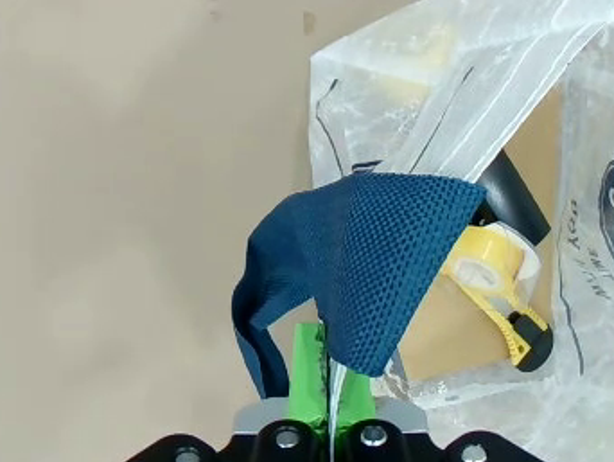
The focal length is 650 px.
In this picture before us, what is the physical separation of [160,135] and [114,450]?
207 millimetres

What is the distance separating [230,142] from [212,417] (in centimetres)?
17.8

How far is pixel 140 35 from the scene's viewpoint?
1.201 ft

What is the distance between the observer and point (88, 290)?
0.384 m

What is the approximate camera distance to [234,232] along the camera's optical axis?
0.397 m

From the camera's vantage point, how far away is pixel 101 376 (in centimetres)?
39.4

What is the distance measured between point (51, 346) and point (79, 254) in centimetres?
6.3

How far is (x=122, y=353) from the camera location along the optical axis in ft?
1.296

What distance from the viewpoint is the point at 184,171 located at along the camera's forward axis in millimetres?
385

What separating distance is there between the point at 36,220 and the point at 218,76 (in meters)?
0.140

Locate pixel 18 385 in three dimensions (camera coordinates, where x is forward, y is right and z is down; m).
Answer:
(0.383, -0.184, 0.101)

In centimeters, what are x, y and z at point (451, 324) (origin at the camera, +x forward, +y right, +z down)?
(41.9, 9.5, 6.2)

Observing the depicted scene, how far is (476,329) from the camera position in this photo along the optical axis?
42.1 cm

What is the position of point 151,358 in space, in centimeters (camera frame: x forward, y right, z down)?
(39.9, -9.8, 8.1)

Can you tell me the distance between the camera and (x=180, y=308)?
0.398m

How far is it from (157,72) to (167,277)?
12.4 centimetres

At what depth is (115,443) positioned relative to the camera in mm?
403

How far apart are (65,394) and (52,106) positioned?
0.180 meters
